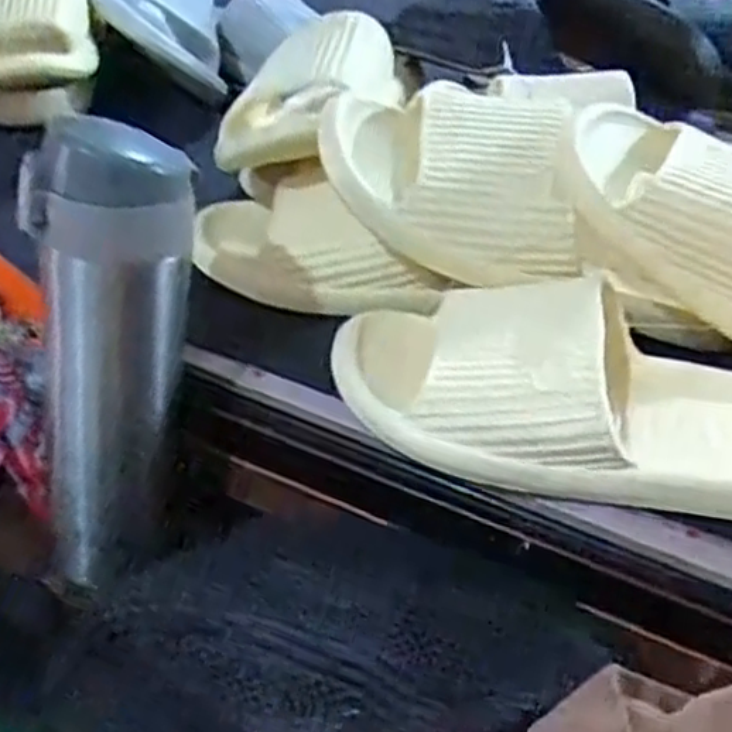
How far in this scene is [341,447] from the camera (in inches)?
18.82

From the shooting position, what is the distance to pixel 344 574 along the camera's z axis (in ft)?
1.641

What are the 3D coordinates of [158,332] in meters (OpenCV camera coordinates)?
(-0.097, -0.016, 0.457)

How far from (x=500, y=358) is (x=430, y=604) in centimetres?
13.4

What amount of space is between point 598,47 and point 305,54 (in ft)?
0.766

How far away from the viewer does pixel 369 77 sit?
0.651m

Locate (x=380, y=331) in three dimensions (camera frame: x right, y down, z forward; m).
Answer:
(0.007, -0.017, 0.472)

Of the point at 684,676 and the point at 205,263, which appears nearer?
the point at 684,676

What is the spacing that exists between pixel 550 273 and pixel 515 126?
0.080 meters

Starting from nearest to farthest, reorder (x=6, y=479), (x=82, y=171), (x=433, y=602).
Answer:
(x=82, y=171) < (x=433, y=602) < (x=6, y=479)

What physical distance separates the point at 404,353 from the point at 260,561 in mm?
140

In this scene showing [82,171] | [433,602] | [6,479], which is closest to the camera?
[82,171]

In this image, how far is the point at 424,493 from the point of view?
0.464 metres

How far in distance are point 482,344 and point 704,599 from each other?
152mm

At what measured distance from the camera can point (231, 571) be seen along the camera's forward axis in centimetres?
50.5

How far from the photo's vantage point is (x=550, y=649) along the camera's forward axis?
46.0cm

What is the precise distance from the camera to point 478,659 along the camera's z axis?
473 mm

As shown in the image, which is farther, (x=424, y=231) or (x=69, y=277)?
(x=424, y=231)

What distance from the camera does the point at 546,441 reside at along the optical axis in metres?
0.416

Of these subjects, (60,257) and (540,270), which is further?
(540,270)

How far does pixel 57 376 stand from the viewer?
0.449 metres

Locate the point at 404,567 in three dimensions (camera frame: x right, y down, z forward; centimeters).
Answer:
(2.0, 10.2, 48.8)

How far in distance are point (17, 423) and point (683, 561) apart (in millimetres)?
349
